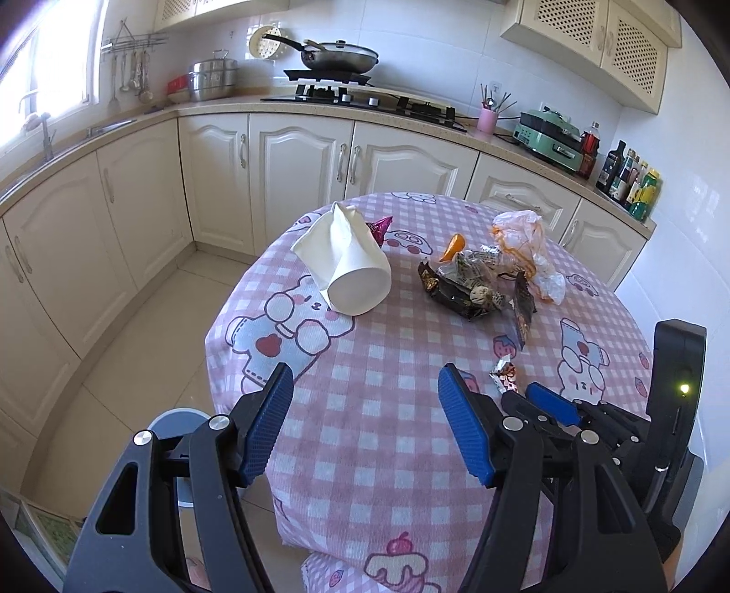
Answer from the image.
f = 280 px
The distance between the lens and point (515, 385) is 203 mm.
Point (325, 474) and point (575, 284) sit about 422 mm from each other.
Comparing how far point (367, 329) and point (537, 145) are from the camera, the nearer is point (367, 329).
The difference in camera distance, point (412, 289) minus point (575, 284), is -71 mm.
